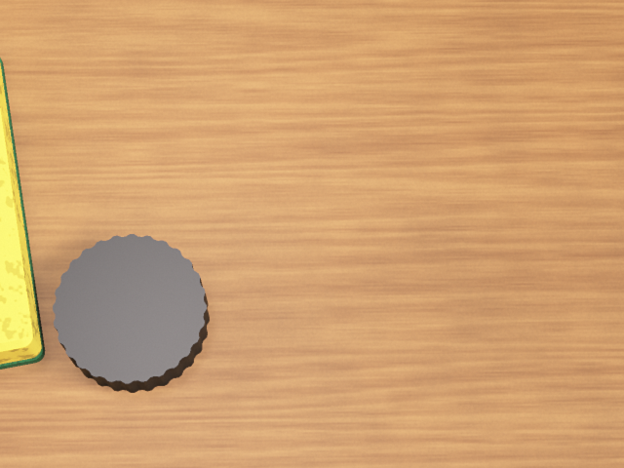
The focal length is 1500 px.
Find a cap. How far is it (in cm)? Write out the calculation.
Position in the image: (132, 313)
Opposite edges: (90, 247), (173, 377)
Apparent size = sqrt((173 - 90)^2 + (377 - 247)^2) = 154 px
Real size: about 4.7 cm
Distance = focal length * real size / apparent size = 1500 * 4.7 / 154 = 45.8 cm
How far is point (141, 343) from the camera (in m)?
0.45
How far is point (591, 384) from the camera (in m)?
0.47
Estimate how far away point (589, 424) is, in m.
0.46
